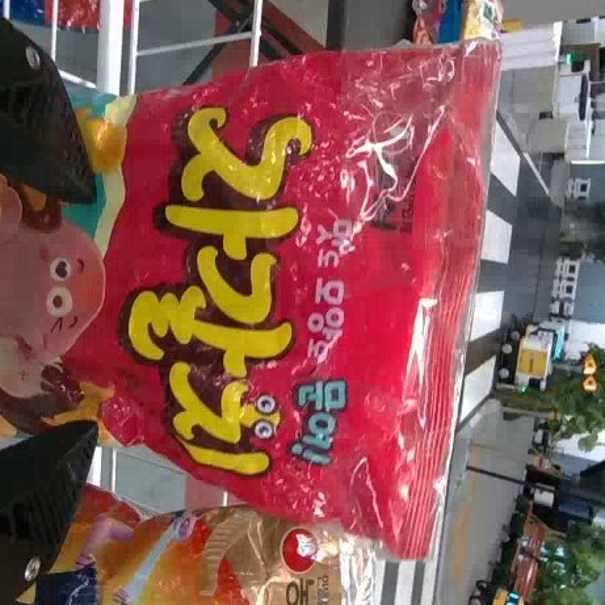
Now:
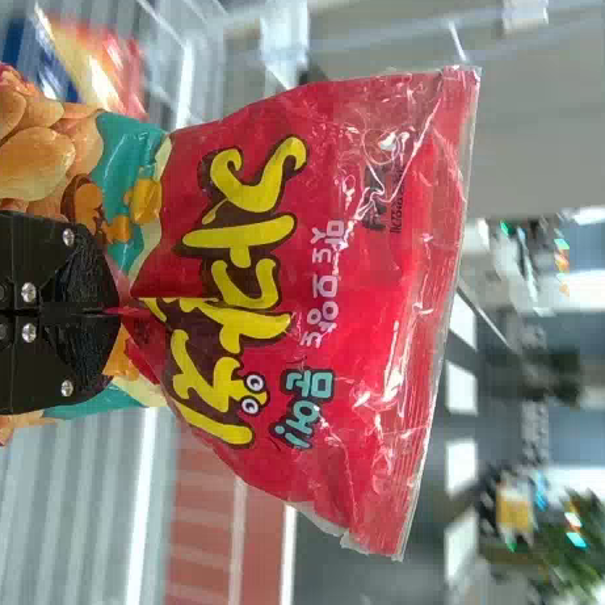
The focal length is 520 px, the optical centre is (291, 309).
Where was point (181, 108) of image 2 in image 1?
out of view
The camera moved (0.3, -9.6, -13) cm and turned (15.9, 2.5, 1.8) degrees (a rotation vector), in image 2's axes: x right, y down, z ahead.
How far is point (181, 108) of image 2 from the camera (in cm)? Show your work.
Match in image 1: out of view, so can't triangulate
Depth ≈ 48.2 cm
